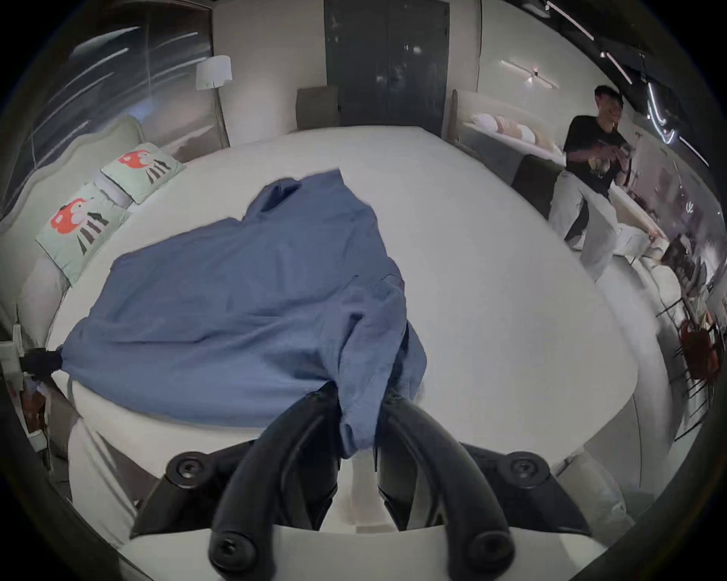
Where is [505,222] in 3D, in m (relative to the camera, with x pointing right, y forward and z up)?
(0.267, 0.335, 0.129)

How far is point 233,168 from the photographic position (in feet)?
1.948

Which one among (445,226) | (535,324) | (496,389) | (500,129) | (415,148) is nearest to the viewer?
(496,389)

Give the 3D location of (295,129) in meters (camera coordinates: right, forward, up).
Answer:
(-0.831, 2.050, 1.967)

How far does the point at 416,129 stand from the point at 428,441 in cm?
136.6

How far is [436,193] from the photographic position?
0.393 meters

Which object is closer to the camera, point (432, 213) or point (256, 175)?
point (432, 213)

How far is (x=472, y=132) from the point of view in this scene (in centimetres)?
174.1

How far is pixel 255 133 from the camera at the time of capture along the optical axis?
6.463ft

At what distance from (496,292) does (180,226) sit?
60.9 cm

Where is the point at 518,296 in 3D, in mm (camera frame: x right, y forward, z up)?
(196, 227, -6)

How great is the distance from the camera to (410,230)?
30.6cm

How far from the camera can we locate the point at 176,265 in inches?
9.53

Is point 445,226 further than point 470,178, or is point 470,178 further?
point 470,178

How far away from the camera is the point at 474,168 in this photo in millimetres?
539

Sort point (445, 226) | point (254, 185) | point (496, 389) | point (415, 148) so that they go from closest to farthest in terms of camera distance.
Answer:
point (496, 389)
point (445, 226)
point (254, 185)
point (415, 148)

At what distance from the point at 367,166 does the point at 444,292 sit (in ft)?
1.384

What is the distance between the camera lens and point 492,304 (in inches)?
8.68

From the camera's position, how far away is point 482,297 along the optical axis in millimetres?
227

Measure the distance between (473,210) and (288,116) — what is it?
2714mm

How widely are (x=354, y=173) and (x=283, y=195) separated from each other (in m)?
0.189

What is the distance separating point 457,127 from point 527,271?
2800mm

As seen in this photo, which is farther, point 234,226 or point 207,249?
point 234,226
